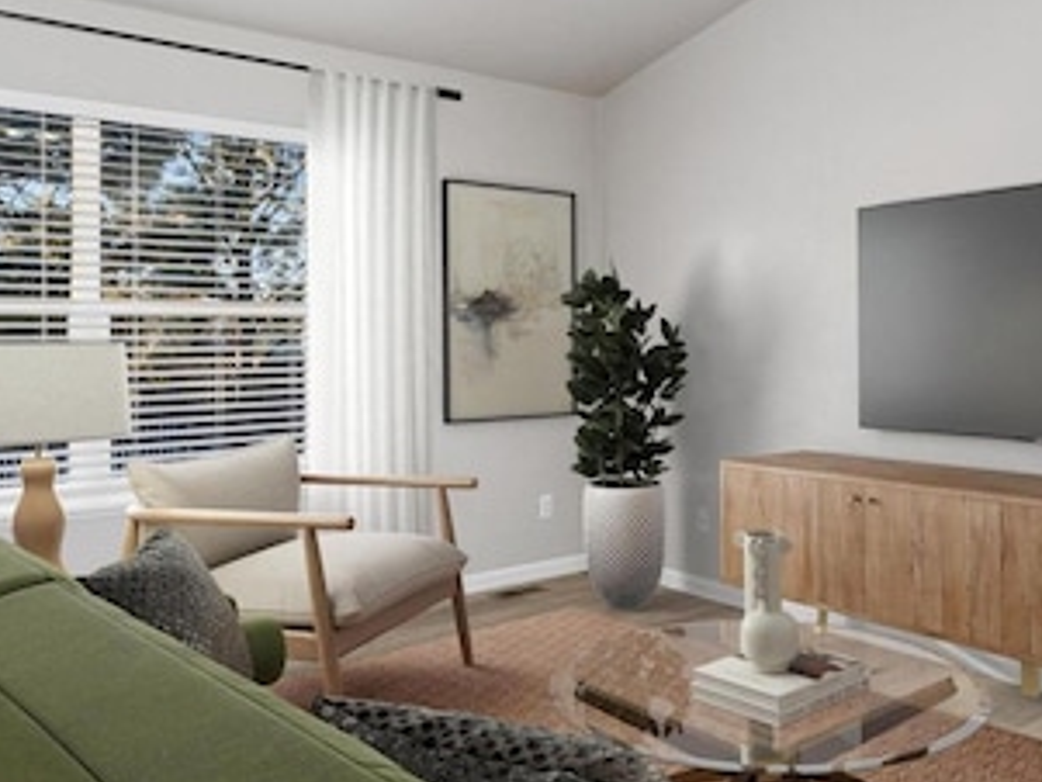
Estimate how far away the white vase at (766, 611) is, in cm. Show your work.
Opposite edges: (769, 530), (769, 675)
True size ≈ 31.1 cm
Size in the image = 675 − 530 = 145 px
Focal length ≈ 1090 px
Depth = focal length × true size ÷ size in the image = 1090 × 31.1 ÷ 145 = 233.8 cm
